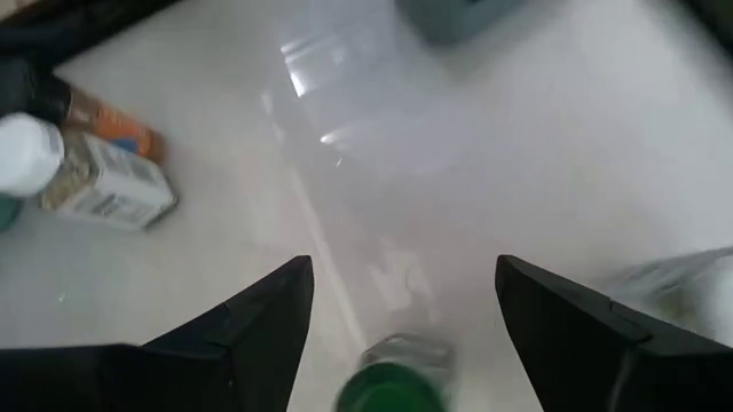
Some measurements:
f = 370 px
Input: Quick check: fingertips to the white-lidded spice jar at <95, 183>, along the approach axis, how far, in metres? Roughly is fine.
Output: The along-axis distance from the fingertips to the white-lidded spice jar at <95, 183> works out to 0.13 m.
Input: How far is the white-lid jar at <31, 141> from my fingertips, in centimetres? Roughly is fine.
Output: Straight-line range from the fingertips to the white-lid jar at <31, 141>: 23 cm.
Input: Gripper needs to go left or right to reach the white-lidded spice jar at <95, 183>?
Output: Relative to the gripper, the white-lidded spice jar at <95, 183> is on the left.
